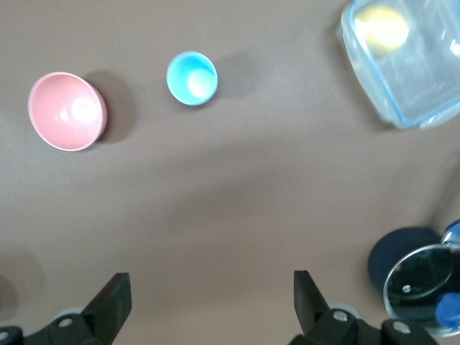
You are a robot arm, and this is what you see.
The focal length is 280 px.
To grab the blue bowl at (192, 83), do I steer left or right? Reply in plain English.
The answer is left.
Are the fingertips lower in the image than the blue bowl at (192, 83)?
Yes.
